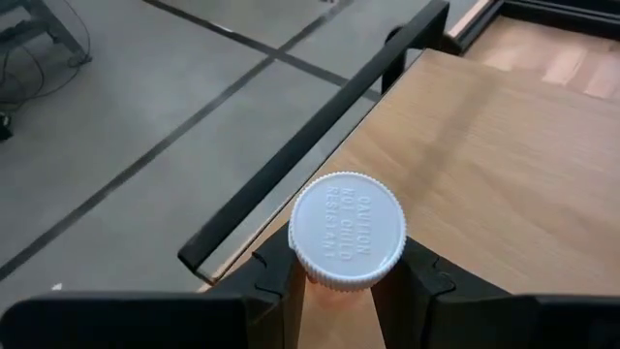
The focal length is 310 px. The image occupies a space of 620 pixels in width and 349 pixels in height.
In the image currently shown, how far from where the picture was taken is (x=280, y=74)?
1.816 meters

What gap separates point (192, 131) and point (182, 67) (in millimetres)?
615

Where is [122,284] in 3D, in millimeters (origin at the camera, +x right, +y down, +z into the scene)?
(-748, 424, 1225)

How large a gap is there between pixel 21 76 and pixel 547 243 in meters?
3.028

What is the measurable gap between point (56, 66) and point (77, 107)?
537 millimetres

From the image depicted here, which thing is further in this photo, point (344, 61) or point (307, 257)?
point (344, 61)

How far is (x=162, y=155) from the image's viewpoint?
159.3 cm

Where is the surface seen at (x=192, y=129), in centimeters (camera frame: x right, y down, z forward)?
(-63.8, -25.3, 166.6)

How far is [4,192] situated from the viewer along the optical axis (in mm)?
1625

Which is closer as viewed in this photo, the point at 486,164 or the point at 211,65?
the point at 486,164

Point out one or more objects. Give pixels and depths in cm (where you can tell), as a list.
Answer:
- white cap [346, 228]: 7.2 cm
- dark bar [310, 145]

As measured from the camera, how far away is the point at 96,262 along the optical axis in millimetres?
1301

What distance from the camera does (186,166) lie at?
1524 mm

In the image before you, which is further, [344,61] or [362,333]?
[344,61]

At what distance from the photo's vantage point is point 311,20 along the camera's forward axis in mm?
2096

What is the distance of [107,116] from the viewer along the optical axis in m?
1.840

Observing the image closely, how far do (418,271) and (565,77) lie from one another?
0.430m

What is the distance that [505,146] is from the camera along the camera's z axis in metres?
0.156
